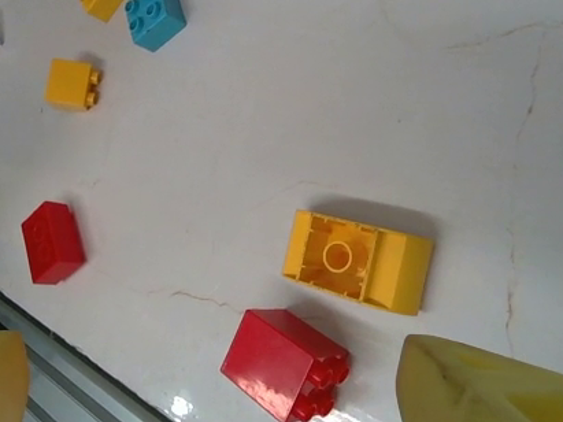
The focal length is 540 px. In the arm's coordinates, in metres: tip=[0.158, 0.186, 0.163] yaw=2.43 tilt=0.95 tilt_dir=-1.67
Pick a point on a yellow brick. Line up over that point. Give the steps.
Yellow brick: pixel (359, 262)
Spot straight below the gripper: (461, 334)
Offset right in the image ≈ -0.032 m
Offset up in the image ≈ 0.028 m
Image right, in the arm's axes = (cos(yaw), sin(yaw)) = (cos(2.43), sin(2.43)) = (-0.757, 0.653)
Image up, in the arm's axes = (-sin(yaw), cos(yaw)) = (-0.653, -0.757)
Move = offset right · image right + offset up · image up = -0.032 · (-0.757, 0.653) + 0.028 · (-0.653, -0.757) = (0.006, -0.042) m
New position = tip + move = (0.158, 0.186) + (0.006, -0.042) = (0.164, 0.144) m
Length of the move = √(0.006² + (-0.042)²) = 0.042 m
Lined up before moving (within 0.02 m)? 0.042 ≥ 0.02, so no
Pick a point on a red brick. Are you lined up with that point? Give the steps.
Red brick: pixel (286, 362)
Spot straight below the gripper: (461, 334)
Offset right in the image ≈ -0.061 m
Offset up in the image ≈ -0.012 m
Image right, in the arm's axes = (cos(yaw), sin(yaw)) = (cos(2.43), sin(2.43)) = (-0.757, 0.653)
Image up, in the arm's axes = (-sin(yaw), cos(yaw)) = (-0.653, -0.757)
Move = offset right · image right + offset up · image up = -0.061 · (-0.757, 0.653) + (-0.012) · (-0.653, -0.757) = (0.054, -0.031) m
New position = tip + move = (0.158, 0.186) + (0.054, -0.031) = (0.212, 0.155) m
Length of the move = √(0.054² + (-0.031)²) = 0.062 m
Lined up (within 0.02 m)? 0.062 ≥ 0.02, so no
